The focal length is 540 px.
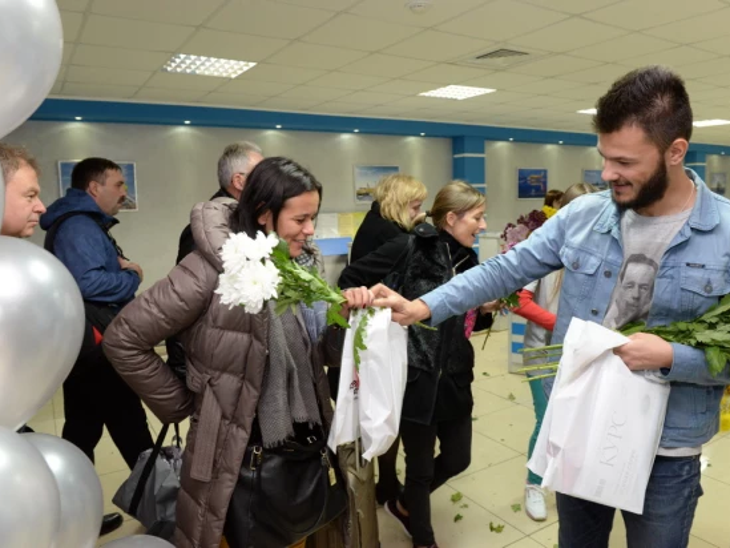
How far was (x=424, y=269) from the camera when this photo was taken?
84.1 inches

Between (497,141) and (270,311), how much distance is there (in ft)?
33.3

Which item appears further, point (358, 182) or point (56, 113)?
point (358, 182)

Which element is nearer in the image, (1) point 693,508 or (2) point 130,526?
(1) point 693,508

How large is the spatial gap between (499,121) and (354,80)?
4492 millimetres

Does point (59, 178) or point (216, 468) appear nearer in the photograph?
point (216, 468)

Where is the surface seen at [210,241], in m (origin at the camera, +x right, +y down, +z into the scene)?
(-0.43, -0.09, 1.52)

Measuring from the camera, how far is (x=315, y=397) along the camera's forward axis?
168 centimetres

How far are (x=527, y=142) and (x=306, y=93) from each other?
6191 mm

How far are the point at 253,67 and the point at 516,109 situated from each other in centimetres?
478

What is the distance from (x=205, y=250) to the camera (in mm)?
1520

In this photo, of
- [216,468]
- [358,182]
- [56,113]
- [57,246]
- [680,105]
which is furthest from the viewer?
[358,182]

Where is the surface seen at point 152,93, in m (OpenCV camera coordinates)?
(-2.54, -2.16, 6.51)

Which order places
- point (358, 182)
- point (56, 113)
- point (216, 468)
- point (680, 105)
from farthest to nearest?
point (358, 182) > point (56, 113) > point (216, 468) > point (680, 105)

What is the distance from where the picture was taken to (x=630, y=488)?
121 cm

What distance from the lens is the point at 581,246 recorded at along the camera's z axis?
4.75 ft

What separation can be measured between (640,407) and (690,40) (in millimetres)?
5074

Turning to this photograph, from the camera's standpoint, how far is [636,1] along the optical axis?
4010mm

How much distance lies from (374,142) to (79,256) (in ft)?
24.3

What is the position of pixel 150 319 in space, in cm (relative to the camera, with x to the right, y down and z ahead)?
(-59, 13, 151)

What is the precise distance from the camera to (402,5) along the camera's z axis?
13.1 ft

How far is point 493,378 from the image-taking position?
4.91 metres

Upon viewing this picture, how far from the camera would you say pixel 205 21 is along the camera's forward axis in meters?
4.21
